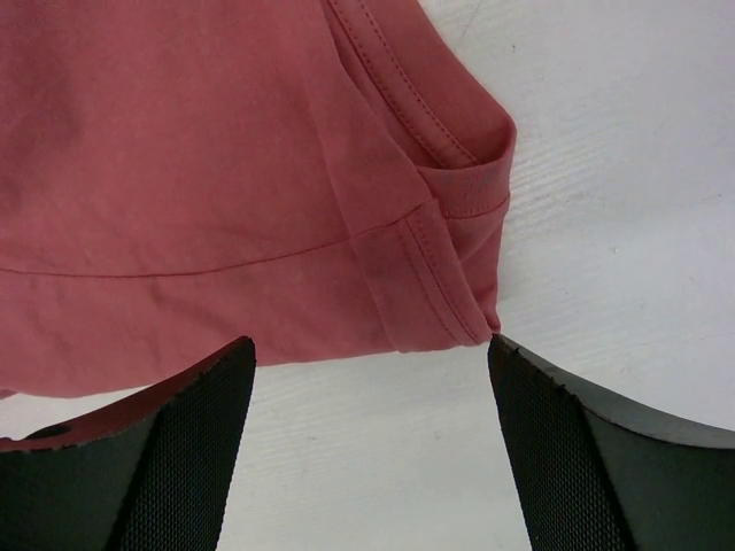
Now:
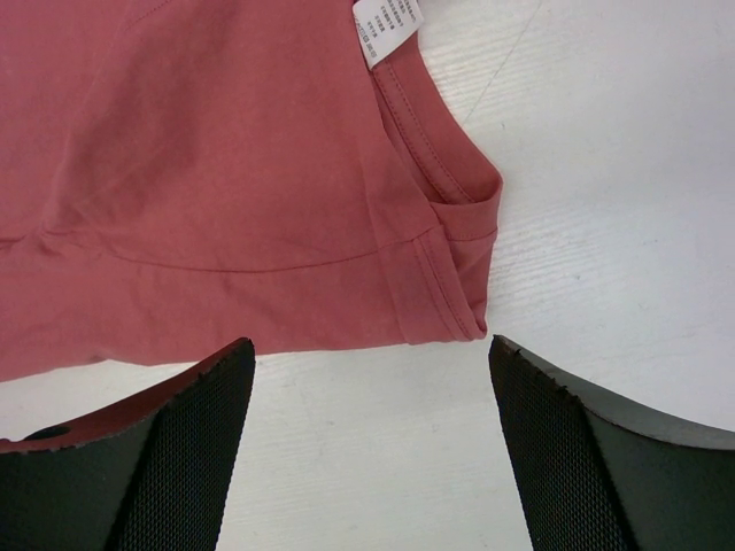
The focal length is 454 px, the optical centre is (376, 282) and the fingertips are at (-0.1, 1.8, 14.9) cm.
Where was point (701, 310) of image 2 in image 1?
out of view
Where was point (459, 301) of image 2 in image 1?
[463, 297]
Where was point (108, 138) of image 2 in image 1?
out of view
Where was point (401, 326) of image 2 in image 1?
[388, 332]
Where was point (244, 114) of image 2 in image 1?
[135, 54]
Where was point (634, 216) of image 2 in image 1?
[692, 164]
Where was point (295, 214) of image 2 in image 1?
[233, 194]
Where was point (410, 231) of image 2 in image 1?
[392, 209]
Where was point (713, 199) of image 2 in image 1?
out of view
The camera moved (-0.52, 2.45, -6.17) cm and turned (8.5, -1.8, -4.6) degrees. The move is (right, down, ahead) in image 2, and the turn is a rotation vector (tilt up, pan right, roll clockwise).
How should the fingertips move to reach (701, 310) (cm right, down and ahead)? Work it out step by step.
Match in image 1: out of view, so can't triangulate
Depth ~ 24.3 cm
Right of the camera ~ 17.7 cm
Down from the camera ~ 1.5 cm
From the fingertips = (right, down, depth) - fingertips = (17.7, 1.5, 24.3) - (-0.1, 1.8, 14.9) = (17.8, -0.3, 9.4) cm
Between the fingers? no
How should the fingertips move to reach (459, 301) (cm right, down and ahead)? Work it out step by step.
Match in image 1: (463, 297)
Lens distortion: small
Without the rotation = (463, 297) rotated by (-8.5, 1.8, 4.6) degrees = (475, 373)
Parallax in y = 373 - 301 = 72 px
Pixels from centre = 373 - 282 = 91 px
Depth = (focal length * move down - pixels from centre * move ahead) / parallax = (454 * 2.45 - 91 * (-6.17)) / 72 = (1112.3 - (-561.47)) / 72 = 1673.77 / 72 = 23.2 cm
Right of the camera = (x - centre x) * depth / focal length = (459 - 376) * 23.2 / 454 = 4.2 cm
Down from the camera = (y - centre y) * depth / focal length = (301 - 282) * 23.2 / 454 = 1.0 cm
From the fingertips = (right, down, depth) - fingertips = (4.2, 1.0, 23.2) - (-0.1, 1.8, 14.9) = (4.3, -0.8, 8.3) cm
Between the fingers? no
